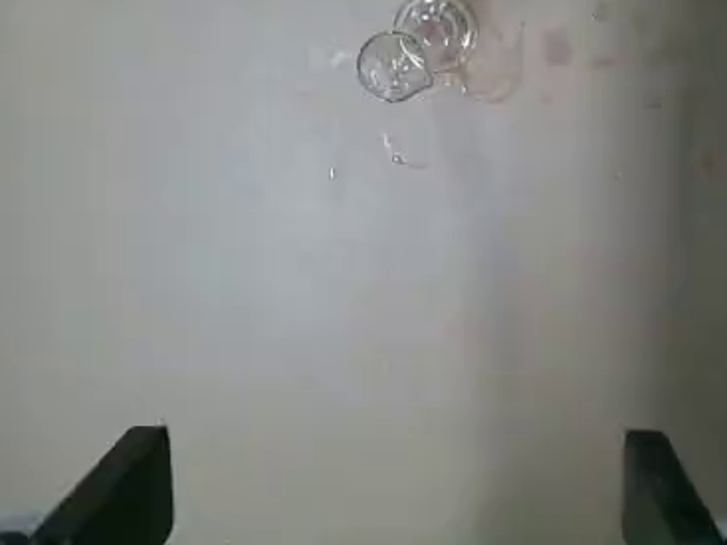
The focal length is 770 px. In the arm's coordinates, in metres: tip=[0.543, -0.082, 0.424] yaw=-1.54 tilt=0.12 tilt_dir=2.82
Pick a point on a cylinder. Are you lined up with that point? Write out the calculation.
Cylinder: at (413, 52)
Going straight down, the gripper lands at: (465, 122)
Offset right in the image ≈ -0.038 m
Offset up in the image ≈ 0.052 m
Image right, in the arm's axes = (cos(yaw), sin(yaw)) = (cos(-1.54), sin(-1.54)) = (0.031, -1.000)
Image up, in the arm's axes = (-sin(yaw), cos(yaw)) = (1.000, 0.031)
Move = offset right × image right + offset up × image up = -0.038 × (0.031, -1.000) + 0.052 × (1.000, 0.031) = (0.051, 0.040) m
Goal = tip + move = (0.543, -0.082) + (0.051, 0.040) = (0.594, -0.042) m
Distance to move = √(0.051² + 0.040²) = 0.065 m
Lined up (within 0.02 m)? 0.065 ≥ 0.02, so no
